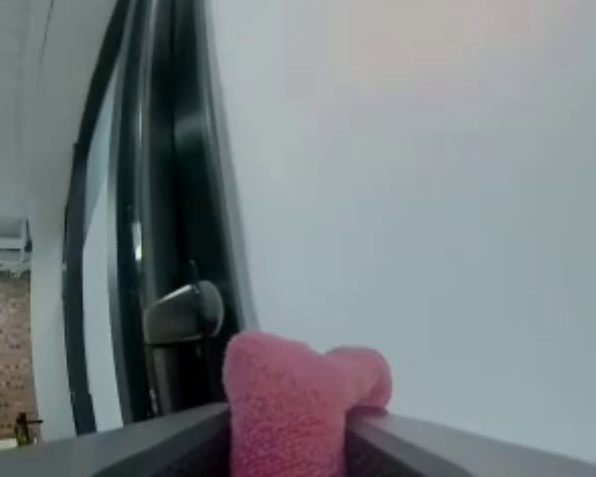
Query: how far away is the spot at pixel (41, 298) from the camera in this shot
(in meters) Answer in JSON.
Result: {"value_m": 1.941}
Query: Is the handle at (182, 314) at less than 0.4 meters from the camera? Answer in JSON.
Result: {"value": true}
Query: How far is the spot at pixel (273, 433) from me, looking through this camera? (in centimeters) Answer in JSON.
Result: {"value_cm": 8.0}
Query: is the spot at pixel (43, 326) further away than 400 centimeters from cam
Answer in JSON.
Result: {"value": false}
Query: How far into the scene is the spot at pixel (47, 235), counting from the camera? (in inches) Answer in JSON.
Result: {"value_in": 84.6}
